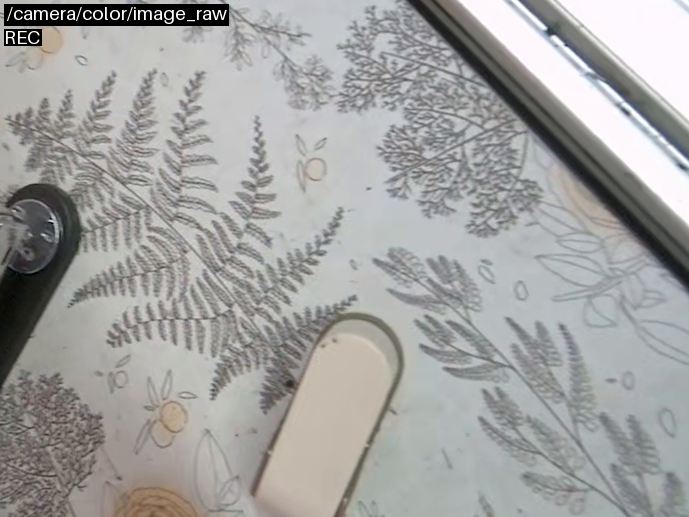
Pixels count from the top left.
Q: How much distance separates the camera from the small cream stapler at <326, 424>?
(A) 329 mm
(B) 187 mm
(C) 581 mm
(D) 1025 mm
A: B
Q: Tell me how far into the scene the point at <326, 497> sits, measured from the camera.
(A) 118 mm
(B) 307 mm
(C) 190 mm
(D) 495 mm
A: C
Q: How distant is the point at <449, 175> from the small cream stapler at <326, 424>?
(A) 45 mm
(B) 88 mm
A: B
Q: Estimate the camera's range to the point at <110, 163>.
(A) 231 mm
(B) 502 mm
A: A
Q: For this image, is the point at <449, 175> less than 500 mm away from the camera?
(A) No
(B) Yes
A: B
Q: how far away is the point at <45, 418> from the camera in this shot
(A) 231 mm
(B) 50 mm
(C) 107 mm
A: A
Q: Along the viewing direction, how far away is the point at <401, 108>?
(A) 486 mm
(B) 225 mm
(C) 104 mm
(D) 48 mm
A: B
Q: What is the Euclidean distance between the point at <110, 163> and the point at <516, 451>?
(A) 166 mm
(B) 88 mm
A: A
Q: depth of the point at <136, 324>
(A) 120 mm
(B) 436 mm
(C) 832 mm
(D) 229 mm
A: D
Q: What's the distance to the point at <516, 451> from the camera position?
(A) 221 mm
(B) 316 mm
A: A
